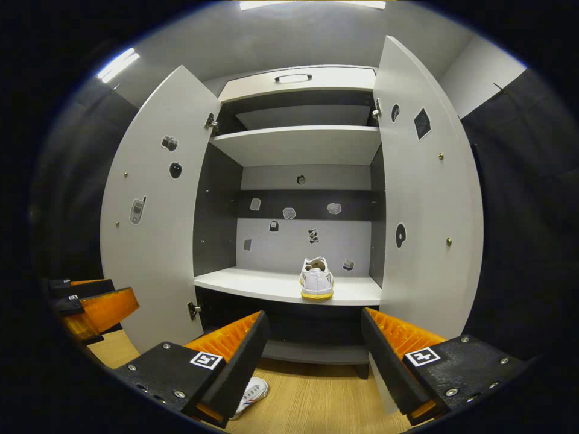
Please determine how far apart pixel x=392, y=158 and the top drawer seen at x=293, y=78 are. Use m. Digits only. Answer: 0.484
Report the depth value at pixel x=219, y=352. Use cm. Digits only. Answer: 8.2
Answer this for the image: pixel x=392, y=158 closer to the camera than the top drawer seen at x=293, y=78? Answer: yes
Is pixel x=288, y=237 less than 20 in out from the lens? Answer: no
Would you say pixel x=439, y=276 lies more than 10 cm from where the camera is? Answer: yes
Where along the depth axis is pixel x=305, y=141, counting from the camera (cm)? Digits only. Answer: 56.5
